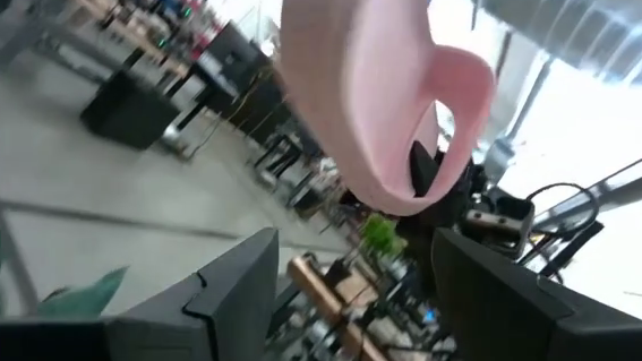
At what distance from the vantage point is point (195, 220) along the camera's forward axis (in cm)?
331.0

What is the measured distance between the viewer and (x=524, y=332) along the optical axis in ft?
0.21

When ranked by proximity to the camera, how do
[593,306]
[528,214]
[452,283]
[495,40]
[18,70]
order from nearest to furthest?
[593,306] < [452,283] < [528,214] < [18,70] < [495,40]

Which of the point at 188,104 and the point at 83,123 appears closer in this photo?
the point at 83,123

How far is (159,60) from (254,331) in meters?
3.97

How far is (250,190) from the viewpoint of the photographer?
17.022 feet

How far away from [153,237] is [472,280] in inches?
112.60

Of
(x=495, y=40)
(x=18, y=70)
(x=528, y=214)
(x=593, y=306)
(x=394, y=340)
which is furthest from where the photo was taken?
(x=495, y=40)

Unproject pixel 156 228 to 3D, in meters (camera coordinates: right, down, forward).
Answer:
(-1.222, 0.355, 2.751)

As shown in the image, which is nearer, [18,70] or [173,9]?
[18,70]

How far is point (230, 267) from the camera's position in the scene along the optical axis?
7.6 centimetres

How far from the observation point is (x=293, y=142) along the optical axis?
5657 millimetres

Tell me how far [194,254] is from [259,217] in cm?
188.5

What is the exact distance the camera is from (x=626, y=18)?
5.807 ft

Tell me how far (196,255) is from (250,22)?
2.83 metres

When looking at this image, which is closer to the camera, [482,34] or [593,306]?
[593,306]

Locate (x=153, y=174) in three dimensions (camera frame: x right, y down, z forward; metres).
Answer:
(-1.536, -0.052, 3.390)

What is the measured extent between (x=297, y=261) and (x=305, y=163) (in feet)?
13.78

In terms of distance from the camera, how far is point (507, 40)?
3.36 meters

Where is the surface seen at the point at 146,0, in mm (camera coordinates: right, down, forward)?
(-1691, -1748, 3580)

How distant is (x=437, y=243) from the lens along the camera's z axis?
10.0cm

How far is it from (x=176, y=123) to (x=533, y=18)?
3.69 m

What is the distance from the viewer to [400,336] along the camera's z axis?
167.0 centimetres
